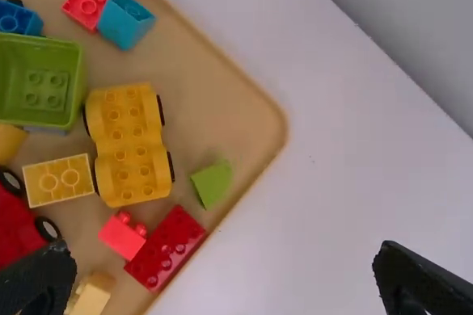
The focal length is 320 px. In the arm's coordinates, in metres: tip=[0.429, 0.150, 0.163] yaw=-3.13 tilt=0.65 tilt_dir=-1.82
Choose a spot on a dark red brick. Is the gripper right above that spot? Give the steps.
Dark red brick: at (166, 248)
Where the gripper would land: (183, 220)
Gap right in the picture ~ -0.014 m
Gap up in the picture ~ -0.022 m
Picture right, in the arm's axes = (cos(yaw), sin(yaw)) = (cos(-3.13), sin(-3.13)) = (-1.000, -0.012)
Picture up, in the arm's axes = (-sin(yaw), cos(yaw)) = (0.012, -1.000)
Move = gap right * picture right + gap up * picture up = -0.014 * (-1.000, -0.012) + (-0.022) * (0.012, -1.000) = (0.014, 0.022) m
Goal = tip + move = (0.429, 0.150) + (0.014, 0.022) = (0.443, 0.172) m
Length of the move = sqrt(0.014**2 + 0.022**2) = 0.026 m
Lined up (within 0.02 m)? 0.026 >= 0.02, so no
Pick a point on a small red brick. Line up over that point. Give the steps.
Small red brick: at (124, 234)
Where the gripper would land: (183, 220)
Gap right in the picture ~ -0.046 m
Gap up in the picture ~ -0.008 m
Picture right, in the arm's axes = (cos(yaw), sin(yaw)) = (cos(-3.13), sin(-3.13)) = (-1.000, -0.012)
Picture up, in the arm's axes = (-sin(yaw), cos(yaw)) = (0.012, -1.000)
Move = gap right * picture right + gap up * picture up = -0.046 * (-1.000, -0.012) + (-0.008) * (0.012, -1.000) = (0.046, 0.009) m
Goal = tip + move = (0.429, 0.150) + (0.046, 0.009) = (0.475, 0.159) m
Length of the move = sqrt(0.046**2 + 0.009**2) = 0.047 m
Already lined up (within 0.02 m)? 0.047 >= 0.02, so no
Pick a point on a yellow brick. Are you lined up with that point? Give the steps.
Yellow brick: at (58, 181)
Where the gripper would land: (183, 220)
Gap right in the picture ~ -0.098 m
Gap up in the picture ~ 0.032 m
Picture right, in the arm's axes = (cos(yaw), sin(yaw)) = (cos(-3.13), sin(-3.13)) = (-1.000, -0.012)
Picture up, in the arm's axes = (-sin(yaw), cos(yaw)) = (0.012, -1.000)
Move = gap right * picture right + gap up * picture up = -0.098 * (-1.000, -0.012) + 0.032 * (0.012, -1.000) = (0.098, -0.031) m
Goal = tip + move = (0.429, 0.150) + (0.098, -0.031) = (0.527, 0.119) m
Length of the move = sqrt(0.098**2 + (-0.031)**2) = 0.103 m
Lined up (within 0.02 m)? 0.103 >= 0.02, so no
